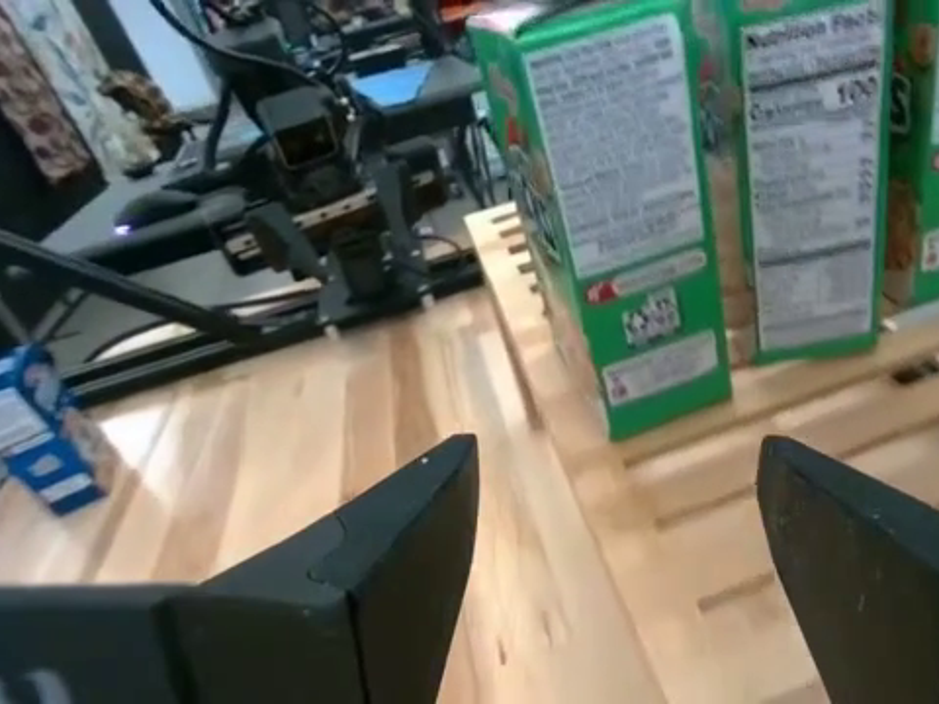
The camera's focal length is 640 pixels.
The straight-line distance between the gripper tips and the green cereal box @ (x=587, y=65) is 8.9 centimetres.
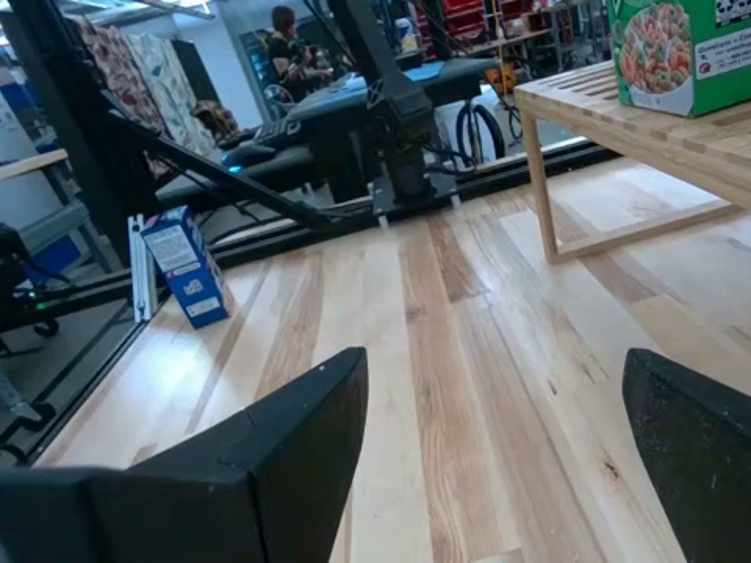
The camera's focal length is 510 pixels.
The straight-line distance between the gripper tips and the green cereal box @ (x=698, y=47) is 17.2 centimetres.
